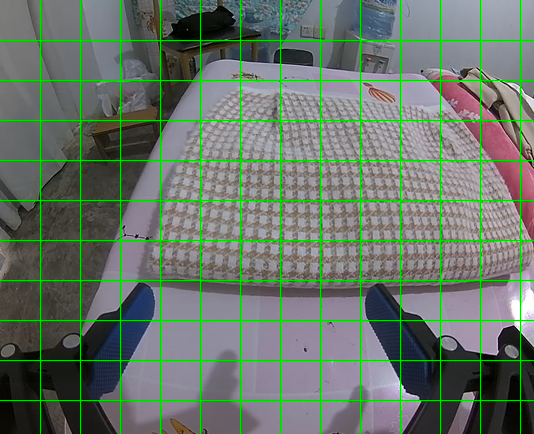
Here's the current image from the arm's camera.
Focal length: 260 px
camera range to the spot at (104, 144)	954 millimeters
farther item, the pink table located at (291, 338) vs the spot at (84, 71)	the spot at (84, 71)
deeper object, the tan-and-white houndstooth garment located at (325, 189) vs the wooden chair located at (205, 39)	the wooden chair
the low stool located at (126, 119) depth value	912 millimeters
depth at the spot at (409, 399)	161 millimeters
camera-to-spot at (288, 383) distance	176 millimeters
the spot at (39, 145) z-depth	842 millimeters
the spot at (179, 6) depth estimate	1191 millimeters
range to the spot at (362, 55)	1297 millimeters
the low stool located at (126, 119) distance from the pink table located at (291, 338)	1053 millimeters
